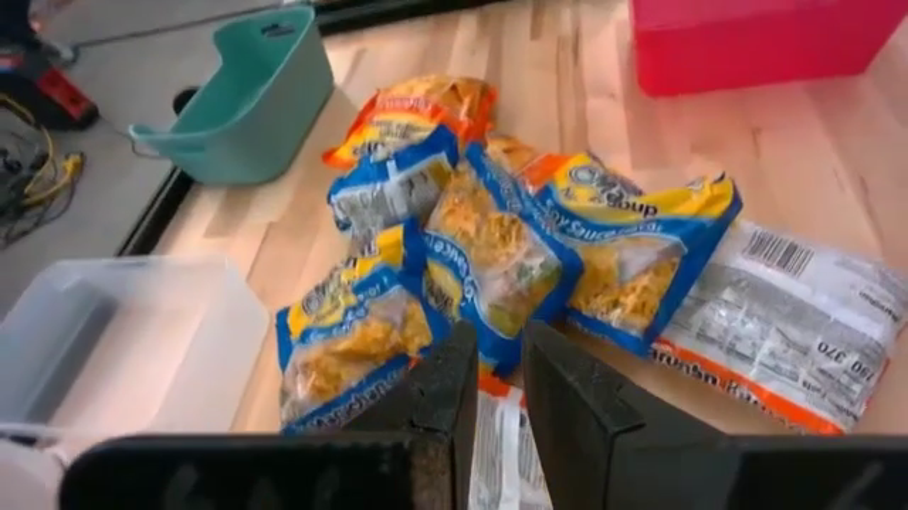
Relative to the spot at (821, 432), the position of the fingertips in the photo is higher.
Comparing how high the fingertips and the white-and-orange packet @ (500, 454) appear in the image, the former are higher.
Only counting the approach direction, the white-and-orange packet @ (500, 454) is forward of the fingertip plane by 83 mm.
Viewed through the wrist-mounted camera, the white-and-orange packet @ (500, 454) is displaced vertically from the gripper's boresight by 112 mm down.
